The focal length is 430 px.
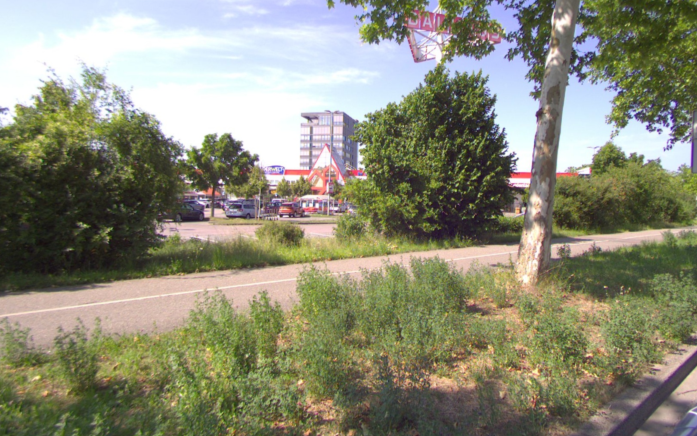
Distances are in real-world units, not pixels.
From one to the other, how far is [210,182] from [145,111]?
25.3 meters

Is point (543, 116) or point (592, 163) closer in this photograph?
point (543, 116)

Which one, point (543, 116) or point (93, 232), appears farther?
point (93, 232)

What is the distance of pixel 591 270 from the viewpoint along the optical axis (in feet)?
28.6

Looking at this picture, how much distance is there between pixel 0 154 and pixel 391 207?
389 inches

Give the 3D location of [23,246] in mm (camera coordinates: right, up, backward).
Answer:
(-5879, -487, -7922)

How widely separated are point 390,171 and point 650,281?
8.56 meters

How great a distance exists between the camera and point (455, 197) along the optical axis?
1560 centimetres

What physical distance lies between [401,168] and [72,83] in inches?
399

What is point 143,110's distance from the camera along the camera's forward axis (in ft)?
30.2

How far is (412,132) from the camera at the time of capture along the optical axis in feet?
56.1

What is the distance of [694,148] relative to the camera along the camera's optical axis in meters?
11.5

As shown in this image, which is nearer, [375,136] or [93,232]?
[93,232]

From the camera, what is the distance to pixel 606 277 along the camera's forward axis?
7.96m

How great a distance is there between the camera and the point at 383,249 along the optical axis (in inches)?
486

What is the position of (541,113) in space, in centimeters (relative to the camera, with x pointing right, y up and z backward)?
(291, 152, -630)

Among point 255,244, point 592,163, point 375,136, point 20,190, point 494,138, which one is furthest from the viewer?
point 592,163

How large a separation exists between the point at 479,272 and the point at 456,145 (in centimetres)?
816

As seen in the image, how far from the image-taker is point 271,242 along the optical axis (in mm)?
11889

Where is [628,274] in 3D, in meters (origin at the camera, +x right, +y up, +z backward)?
(5.59, -1.07, -8.44)

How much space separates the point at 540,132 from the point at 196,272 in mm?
6870

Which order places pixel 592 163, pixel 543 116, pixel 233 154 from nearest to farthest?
pixel 543 116, pixel 233 154, pixel 592 163

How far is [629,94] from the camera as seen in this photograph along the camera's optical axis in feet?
54.8
